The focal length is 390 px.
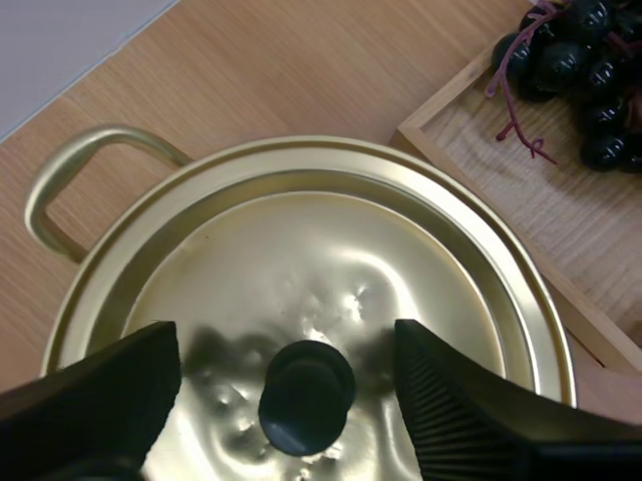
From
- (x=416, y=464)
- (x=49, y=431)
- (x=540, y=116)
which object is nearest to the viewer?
(x=49, y=431)

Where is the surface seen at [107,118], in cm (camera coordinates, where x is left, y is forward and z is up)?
(12.1, 21.2, 6.7)

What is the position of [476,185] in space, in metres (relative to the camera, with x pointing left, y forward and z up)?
(-0.076, 0.198, 0.027)

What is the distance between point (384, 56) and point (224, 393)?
191 mm

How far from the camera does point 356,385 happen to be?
0.396 feet

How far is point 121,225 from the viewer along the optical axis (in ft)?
0.427

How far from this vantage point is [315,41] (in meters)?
0.219

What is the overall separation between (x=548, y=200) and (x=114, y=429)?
8.09 inches

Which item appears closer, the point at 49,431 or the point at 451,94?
the point at 49,431

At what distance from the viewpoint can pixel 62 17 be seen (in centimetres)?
22.1

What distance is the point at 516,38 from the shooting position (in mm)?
174

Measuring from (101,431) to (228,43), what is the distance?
0.205 metres

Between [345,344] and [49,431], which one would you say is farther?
[345,344]

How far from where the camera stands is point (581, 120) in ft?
0.628

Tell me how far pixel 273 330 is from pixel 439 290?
0.187ft

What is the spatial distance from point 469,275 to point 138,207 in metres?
0.115

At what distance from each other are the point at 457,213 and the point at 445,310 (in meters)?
0.033

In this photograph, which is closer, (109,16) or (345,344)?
(345,344)

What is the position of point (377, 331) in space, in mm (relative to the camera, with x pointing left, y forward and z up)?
(-16, 126, -30)

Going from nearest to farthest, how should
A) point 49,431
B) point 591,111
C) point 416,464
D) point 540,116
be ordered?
point 49,431, point 416,464, point 591,111, point 540,116

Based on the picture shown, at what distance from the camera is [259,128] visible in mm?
212

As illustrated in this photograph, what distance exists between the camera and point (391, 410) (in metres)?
0.121

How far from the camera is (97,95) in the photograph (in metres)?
0.214
